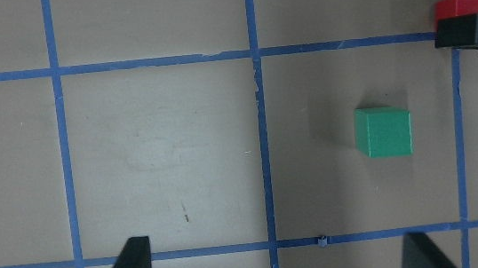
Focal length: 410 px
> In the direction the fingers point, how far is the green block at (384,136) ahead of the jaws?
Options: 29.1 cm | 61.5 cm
29.1 cm
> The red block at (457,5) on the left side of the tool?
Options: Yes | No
No
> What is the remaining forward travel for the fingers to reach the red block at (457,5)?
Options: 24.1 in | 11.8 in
11.8 in
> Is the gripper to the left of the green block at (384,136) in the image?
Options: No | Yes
Yes
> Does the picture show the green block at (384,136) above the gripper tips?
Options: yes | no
yes
